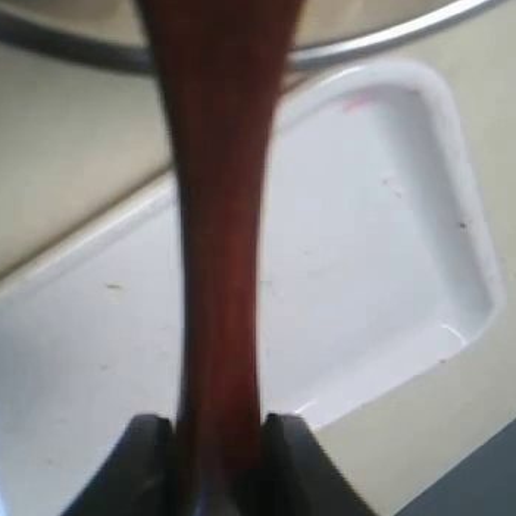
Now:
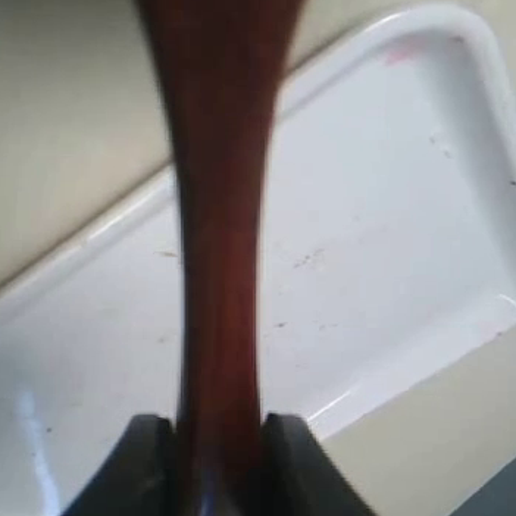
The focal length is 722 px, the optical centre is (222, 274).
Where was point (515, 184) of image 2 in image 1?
[463, 226]
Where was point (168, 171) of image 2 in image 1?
[124, 207]
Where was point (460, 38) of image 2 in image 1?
[417, 92]
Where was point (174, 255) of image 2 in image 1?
[127, 285]
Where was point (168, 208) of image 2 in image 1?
[122, 241]
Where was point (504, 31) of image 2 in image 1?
[459, 84]
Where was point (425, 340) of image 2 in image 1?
[372, 365]
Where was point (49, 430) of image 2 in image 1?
out of view
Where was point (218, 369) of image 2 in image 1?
moved
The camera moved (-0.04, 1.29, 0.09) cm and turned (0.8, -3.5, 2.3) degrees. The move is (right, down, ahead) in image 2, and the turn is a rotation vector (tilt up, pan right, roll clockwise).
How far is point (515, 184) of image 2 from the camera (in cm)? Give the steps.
Match in image 1: (463, 226)
Lens distortion: small
Corrected for the turn = (463, 226) rotated by (-0.8, 3.5, -2.3) degrees = (511, 224)
Parallax in y = 224 - 184 = 40 px
Pixels from centre = 224 - 274 = -50 px
Depth = (focal length * move down - pixels from centre * move ahead) / parallax = (722 * 1.29 - (-50) * 0.09) / 40 = (931.38 - (-4.5)) / 40 = 935.88 / 40 = 23.4 cm
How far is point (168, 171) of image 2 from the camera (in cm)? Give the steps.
Match in image 1: (124, 207)
Lens distortion: small
Corrected for the turn = (124, 207) rotated by (-0.8, 3.5, -2.3) degrees = (166, 221)
Parallax in y = 221 - 171 = 50 px
Pixels from centre = 221 - 274 = -53 px
Depth = (focal length * move down - pixels from centre * move ahead) / parallax = (722 * 1.29 - (-53) * 0.09) / 50 = (931.38 - (-4.77)) / 50 = 936.15 / 50 = 18.7 cm
